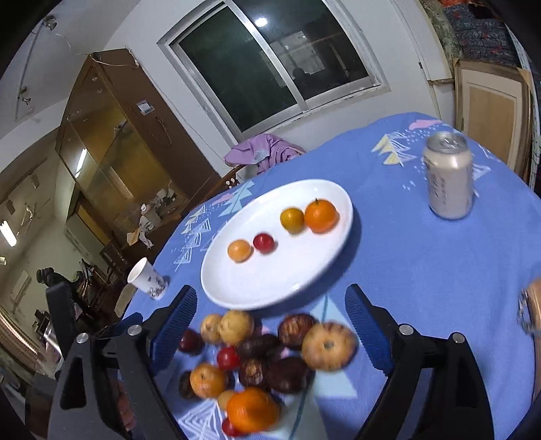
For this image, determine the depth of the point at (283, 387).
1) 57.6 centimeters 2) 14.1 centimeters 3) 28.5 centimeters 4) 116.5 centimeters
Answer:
2)
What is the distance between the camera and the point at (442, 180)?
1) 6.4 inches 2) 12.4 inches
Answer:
1)
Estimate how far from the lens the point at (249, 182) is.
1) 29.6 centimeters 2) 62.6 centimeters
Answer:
2)
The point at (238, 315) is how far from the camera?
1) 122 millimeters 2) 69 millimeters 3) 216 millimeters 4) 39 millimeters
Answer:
3)
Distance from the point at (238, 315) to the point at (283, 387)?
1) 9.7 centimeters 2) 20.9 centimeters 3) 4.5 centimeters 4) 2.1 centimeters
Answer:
1)
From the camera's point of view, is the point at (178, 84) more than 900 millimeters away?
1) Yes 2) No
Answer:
1)
